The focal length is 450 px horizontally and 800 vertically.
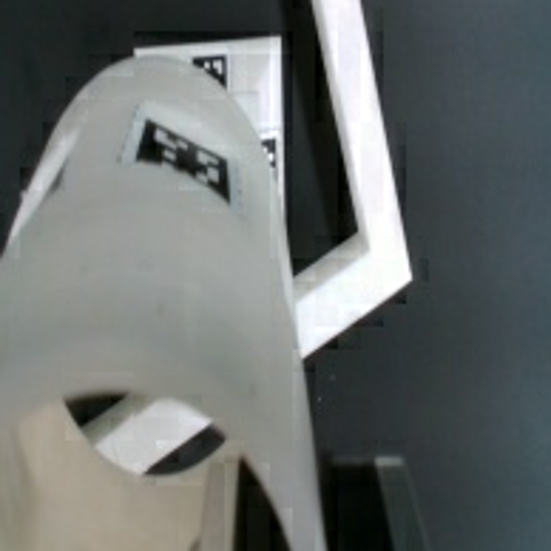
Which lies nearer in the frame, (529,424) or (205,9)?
(205,9)

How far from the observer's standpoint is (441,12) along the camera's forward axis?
28.1cm

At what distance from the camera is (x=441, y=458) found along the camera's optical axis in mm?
322

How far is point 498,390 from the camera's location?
317mm

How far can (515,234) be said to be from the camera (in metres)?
0.302

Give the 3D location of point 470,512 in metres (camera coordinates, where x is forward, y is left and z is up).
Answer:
(0.329, -0.141, -0.096)

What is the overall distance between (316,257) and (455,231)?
9.3cm

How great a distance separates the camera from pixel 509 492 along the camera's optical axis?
0.328 metres

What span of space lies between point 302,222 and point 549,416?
194mm

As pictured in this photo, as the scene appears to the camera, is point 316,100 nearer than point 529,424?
Yes

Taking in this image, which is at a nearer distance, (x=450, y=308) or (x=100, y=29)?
(x=100, y=29)

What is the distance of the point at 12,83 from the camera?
0.273 metres

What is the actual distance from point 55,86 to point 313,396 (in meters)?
0.200

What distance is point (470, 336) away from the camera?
12.22 inches

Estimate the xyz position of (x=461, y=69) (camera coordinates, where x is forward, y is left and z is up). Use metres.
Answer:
(0.286, -0.119, 0.074)

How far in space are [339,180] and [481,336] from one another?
0.386ft

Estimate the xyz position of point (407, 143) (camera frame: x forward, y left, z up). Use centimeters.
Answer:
(29.0, -8.6, 4.8)

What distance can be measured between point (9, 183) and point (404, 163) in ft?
0.823

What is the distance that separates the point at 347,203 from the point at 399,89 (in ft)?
0.169

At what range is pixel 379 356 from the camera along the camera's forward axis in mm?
309

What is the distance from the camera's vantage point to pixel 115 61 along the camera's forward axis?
0.901 ft
